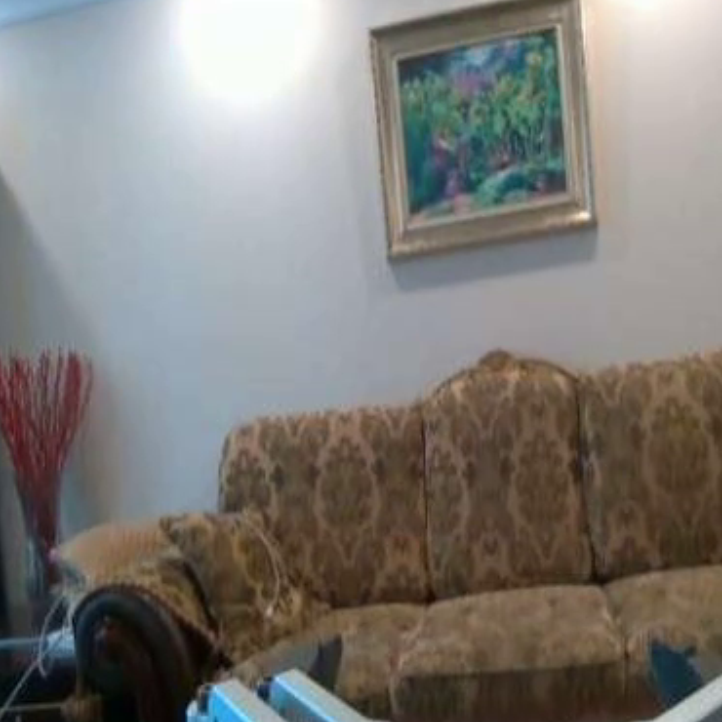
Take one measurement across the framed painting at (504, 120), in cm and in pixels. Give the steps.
Real size ≈ 76.5 cm
Edges: (380, 131), (586, 114)
Apparent size = √((586 - 380)² + (131 - 114)²) = 207 px
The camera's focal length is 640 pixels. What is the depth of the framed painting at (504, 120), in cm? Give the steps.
Distance from the camera = focal length × real size / apparent size = 640 × 76.5 / 207 = 236.5 cm
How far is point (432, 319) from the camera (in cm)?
241.5
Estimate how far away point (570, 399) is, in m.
2.119
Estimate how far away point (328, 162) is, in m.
2.441
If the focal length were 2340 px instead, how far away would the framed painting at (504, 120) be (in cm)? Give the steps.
Distance from the camera = focal length × real size / apparent size = 2340 × 76.5 / 207 = 864.8 cm
